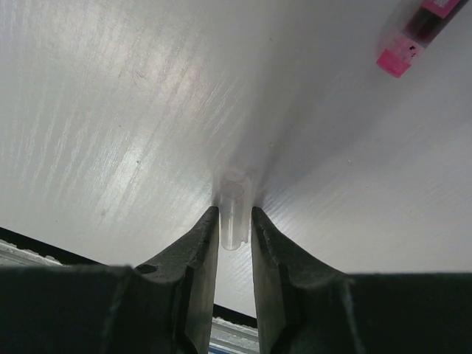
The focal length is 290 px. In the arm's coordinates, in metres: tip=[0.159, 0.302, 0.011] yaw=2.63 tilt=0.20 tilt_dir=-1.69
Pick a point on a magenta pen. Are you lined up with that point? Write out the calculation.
Magenta pen: pixel (435, 14)
Spot straight below the gripper: (234, 209)
Error right in the picture: about 0.059 m
Error up in the picture: about 0.093 m
Picture right, in the arm's axes = (cos(yaw), sin(yaw)) = (cos(2.63), sin(2.63)) = (-0.872, 0.490)
Picture up, in the arm's axes = (-sin(yaw), cos(yaw)) = (-0.490, -0.872)
Move = error right * picture right + error up * picture up = 0.059 * (-0.872, 0.490) + 0.093 * (-0.490, -0.872) = (-0.097, -0.052) m
New position = tip + move = (0.159, 0.302) + (-0.097, -0.052) = (0.062, 0.250) m
Length of the move = sqrt((-0.097)^2 + (-0.052)^2) = 0.110 m
Lined up (within 0.02 m)? 0.110 >= 0.02, so no
